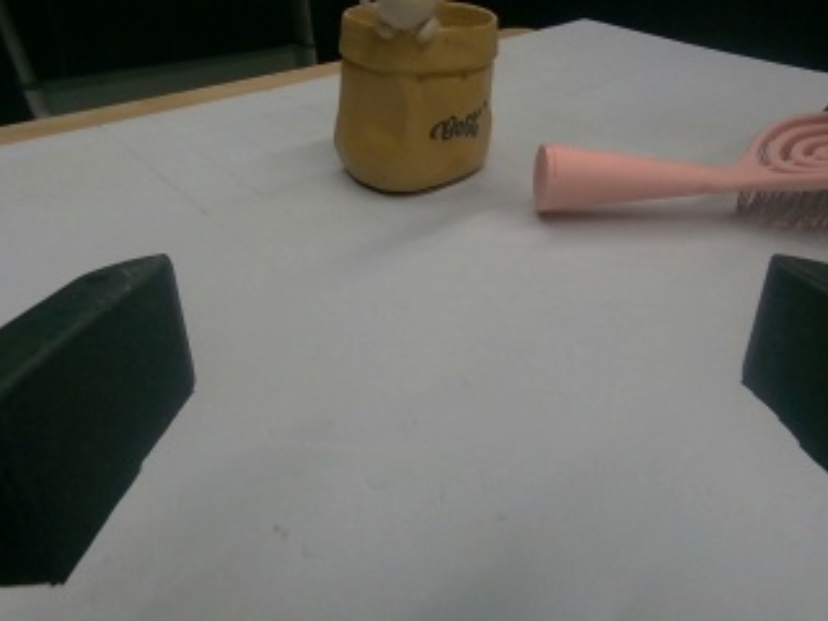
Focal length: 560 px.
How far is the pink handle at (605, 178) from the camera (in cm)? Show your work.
Real size: about 9.3 cm
Endpoints: (536, 178), (733, 178)
Size in pixels = 733 - 536 = 197 px
Depth = focal length * real size / size in pixels = 560 * 9.3 / 197 = 26.4 cm
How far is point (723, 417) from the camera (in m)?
0.177
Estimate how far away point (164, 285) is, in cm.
8.1
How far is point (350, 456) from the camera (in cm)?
16.1
